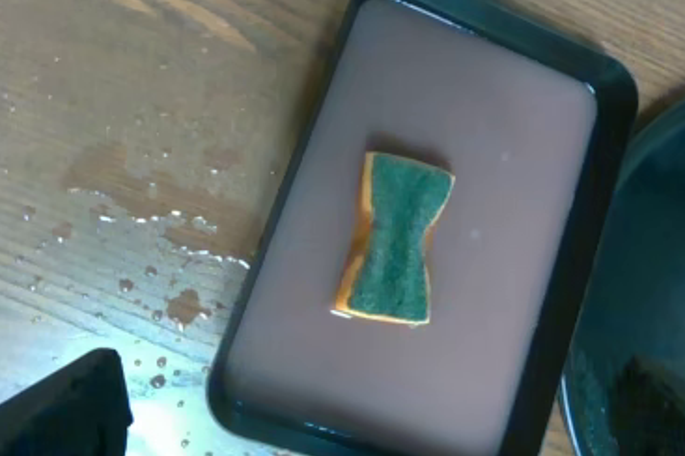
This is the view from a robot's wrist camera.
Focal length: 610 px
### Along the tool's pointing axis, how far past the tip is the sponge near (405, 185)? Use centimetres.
23.8 cm

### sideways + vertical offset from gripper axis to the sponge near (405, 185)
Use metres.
right by 0.020 m, down by 0.090 m

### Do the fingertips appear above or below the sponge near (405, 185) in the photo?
below

